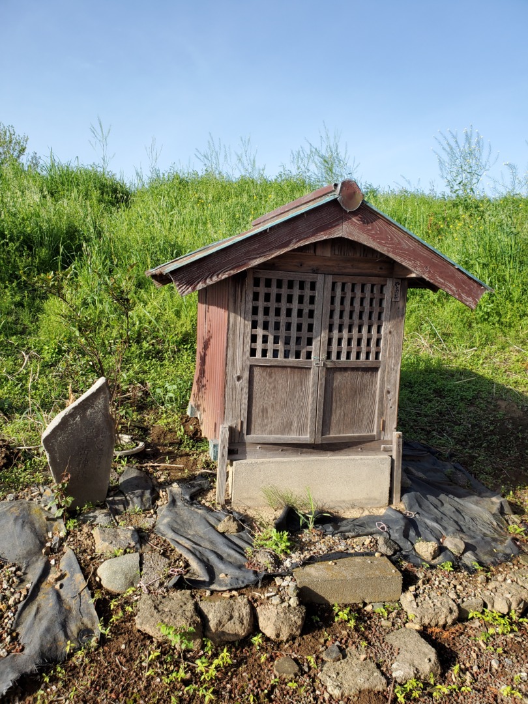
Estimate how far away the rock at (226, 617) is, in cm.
199.7
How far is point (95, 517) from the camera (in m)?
2.814
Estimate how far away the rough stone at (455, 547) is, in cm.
249.8
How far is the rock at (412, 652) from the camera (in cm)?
190.9
